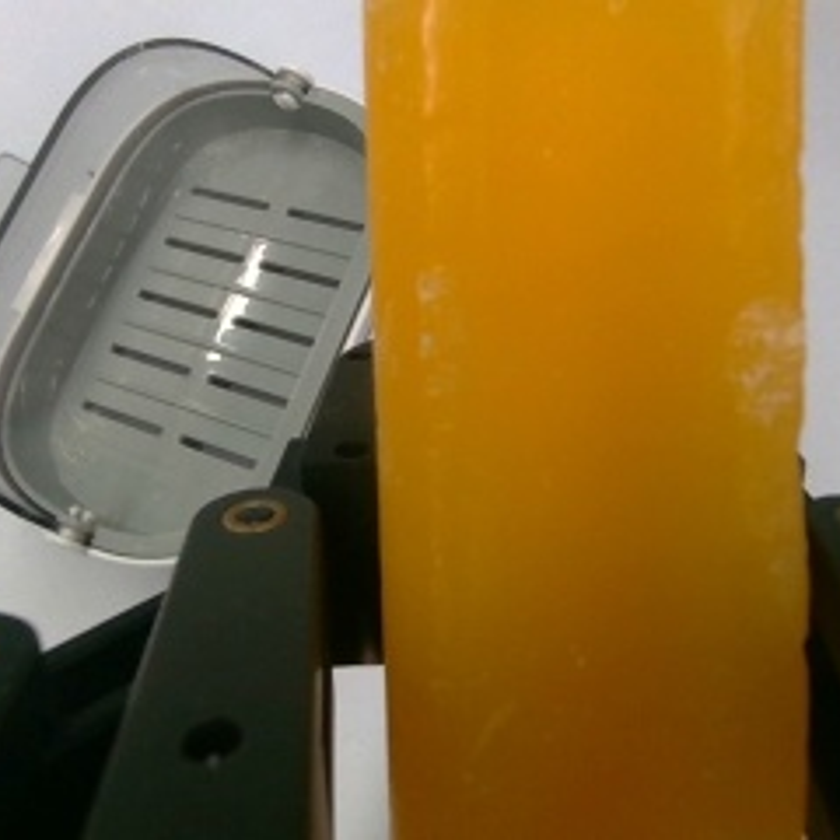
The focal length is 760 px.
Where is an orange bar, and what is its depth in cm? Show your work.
Location: (586, 120)
Opposite edges: (379, 422), (799, 417)
Size in the image = √((799 - 379)² + (422 - 417)²) = 420 px
Real size ≈ 3.9 cm
Distance = focal length × real size / size in the image = 760 × 3.9 / 420 = 7.1 cm
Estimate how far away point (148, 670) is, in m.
0.058
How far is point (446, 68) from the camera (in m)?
0.066
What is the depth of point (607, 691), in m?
0.069
